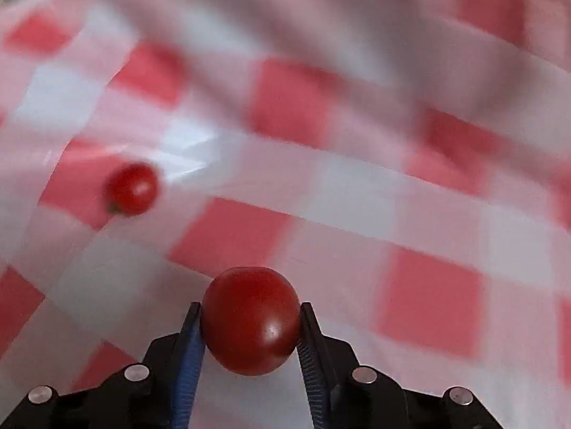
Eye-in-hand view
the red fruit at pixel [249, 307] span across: 35 millimetres.
